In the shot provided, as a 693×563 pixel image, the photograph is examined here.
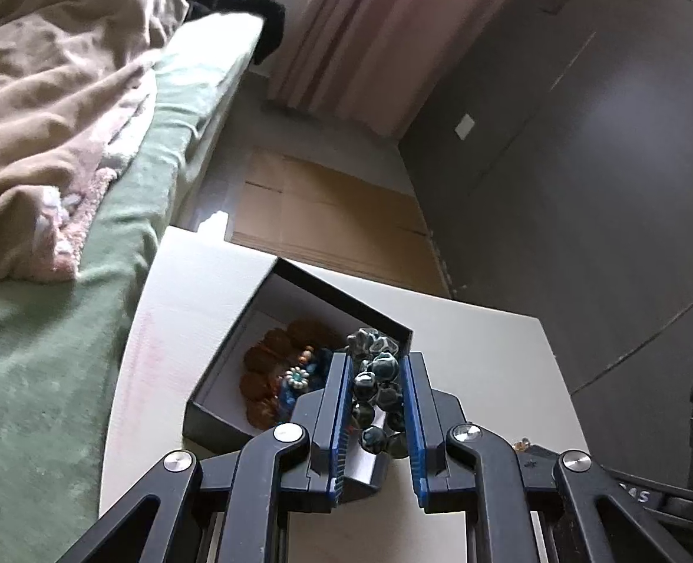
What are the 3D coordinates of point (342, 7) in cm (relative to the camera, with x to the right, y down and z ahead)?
(-3.9, -104.1, 109.5)

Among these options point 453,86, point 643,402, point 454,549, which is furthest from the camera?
point 453,86

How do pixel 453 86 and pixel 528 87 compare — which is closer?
pixel 528 87

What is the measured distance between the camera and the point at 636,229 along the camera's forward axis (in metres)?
0.58

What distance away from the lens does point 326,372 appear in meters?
0.23

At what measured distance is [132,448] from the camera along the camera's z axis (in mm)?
164

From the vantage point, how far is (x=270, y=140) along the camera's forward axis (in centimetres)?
127.5

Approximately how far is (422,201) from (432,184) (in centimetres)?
8.2

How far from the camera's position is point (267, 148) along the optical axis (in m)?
1.24

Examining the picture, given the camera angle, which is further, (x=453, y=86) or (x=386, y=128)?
(x=386, y=128)

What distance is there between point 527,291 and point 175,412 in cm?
87.1

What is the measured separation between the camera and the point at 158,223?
31.0 cm

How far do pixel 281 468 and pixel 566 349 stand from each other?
82.1 cm

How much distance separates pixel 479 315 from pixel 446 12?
1379 millimetres

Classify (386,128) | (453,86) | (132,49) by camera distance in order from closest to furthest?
(132,49), (453,86), (386,128)

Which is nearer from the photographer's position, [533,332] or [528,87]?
[533,332]

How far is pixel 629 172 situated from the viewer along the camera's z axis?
610 millimetres

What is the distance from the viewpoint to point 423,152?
1483 millimetres

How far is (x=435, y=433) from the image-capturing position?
0.258 feet

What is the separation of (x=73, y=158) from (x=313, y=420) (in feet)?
1.00

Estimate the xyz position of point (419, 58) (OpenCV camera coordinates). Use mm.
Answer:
(293, -944, 1306)

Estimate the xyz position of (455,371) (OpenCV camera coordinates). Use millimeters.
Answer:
(99, 83, 316)

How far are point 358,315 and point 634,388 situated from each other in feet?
2.12
